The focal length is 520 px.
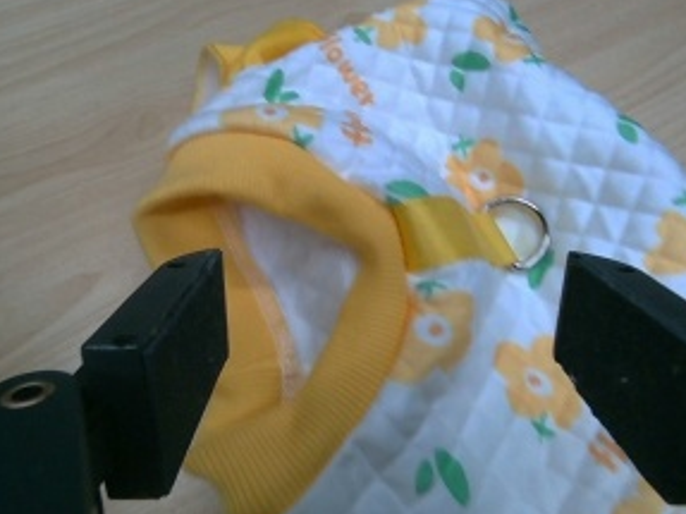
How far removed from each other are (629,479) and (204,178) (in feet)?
0.438

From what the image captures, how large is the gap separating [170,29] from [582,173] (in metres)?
0.189

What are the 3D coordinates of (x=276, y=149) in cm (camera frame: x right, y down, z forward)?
(-1.9, -3.0, 14.7)

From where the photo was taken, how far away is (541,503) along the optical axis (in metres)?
0.127

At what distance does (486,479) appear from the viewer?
127 millimetres

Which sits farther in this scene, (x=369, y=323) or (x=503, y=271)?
(x=503, y=271)

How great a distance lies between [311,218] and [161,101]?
113mm

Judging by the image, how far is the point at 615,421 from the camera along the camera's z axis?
7.8 cm

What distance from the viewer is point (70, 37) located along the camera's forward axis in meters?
0.237

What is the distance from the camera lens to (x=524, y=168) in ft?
0.551

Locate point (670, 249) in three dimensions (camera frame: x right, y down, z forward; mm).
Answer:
(91, -2, 143)

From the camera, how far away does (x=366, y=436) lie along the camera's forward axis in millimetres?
123

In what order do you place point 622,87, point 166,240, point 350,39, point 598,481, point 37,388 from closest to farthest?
point 37,388, point 598,481, point 166,240, point 350,39, point 622,87

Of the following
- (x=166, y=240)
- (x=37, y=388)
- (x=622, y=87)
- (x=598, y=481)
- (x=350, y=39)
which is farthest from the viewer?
(x=622, y=87)

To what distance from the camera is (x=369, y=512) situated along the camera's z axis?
0.387ft

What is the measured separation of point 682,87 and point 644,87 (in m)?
0.016

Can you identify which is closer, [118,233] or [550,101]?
[550,101]

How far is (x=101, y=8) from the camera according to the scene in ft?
0.806

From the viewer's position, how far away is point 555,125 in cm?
16.1

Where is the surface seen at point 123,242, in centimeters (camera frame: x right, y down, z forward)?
(-7.9, -0.5, 18.6)

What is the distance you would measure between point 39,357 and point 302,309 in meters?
0.088

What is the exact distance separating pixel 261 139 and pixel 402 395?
80mm

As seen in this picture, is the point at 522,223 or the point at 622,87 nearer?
the point at 522,223
